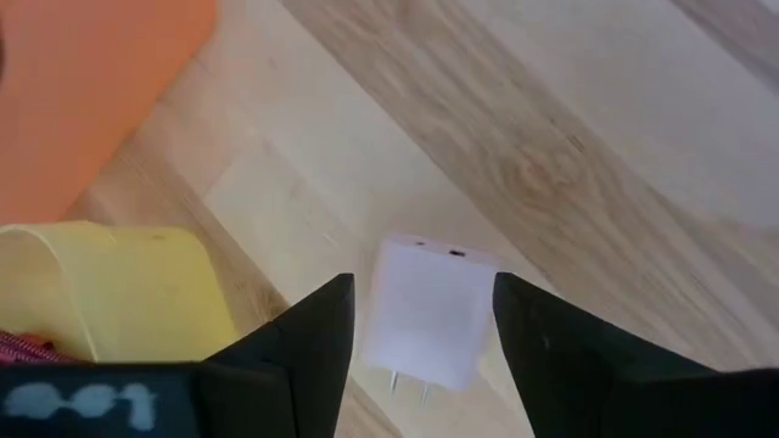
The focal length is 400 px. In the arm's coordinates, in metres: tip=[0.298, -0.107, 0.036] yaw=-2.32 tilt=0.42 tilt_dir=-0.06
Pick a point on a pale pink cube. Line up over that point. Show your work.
Pale pink cube: at (426, 320)
Spot straight below the gripper: (438, 282)
Gap right in the picture ≈ -0.004 m
Gap up in the picture ≈ -0.013 m
Picture right, in the arm's axes = (cos(yaw), sin(yaw)) = (cos(-2.32), sin(-2.32)) = (-0.681, -0.732)
Picture up, in the arm's axes = (-sin(yaw), cos(yaw)) = (0.732, -0.681)
Move = gap right × picture right + gap up × picture up = -0.004 × (-0.681, -0.732) + (-0.013) × (0.732, -0.681) = (-0.007, 0.012) m
New position = tip + move = (0.298, -0.107) + (-0.007, 0.012) = (0.291, -0.095) m
Length of the move = √((-0.007)² + 0.012²) = 0.014 m
Lined up before moving (within 0.02 m)? 0.014 < 0.02, so yes
